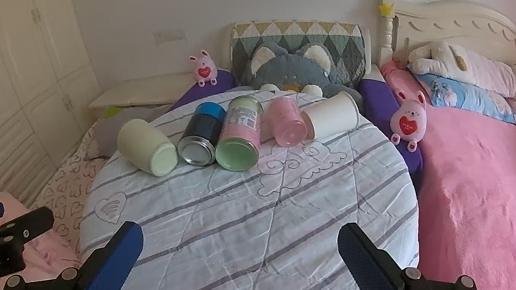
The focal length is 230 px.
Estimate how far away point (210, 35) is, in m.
1.291
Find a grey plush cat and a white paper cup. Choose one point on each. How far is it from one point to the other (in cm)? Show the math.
Grey plush cat: at (289, 69), depth ≈ 93.0 cm
White paper cup: at (332, 115), depth ≈ 36.9 cm
Gap in the image plane ≈ 31.0 cm
Depth gap = 93.0 - 36.9 = 56.1 cm
Distance = √(gap in the image plane² + depth gap²) = √(31.0² + 56.1²) = 64.1 cm
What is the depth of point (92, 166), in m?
1.172
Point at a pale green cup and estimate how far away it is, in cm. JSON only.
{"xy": [147, 147], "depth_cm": 35.3}
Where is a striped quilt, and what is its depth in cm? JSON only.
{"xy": [251, 221], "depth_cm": 29.0}
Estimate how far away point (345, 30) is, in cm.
93.1
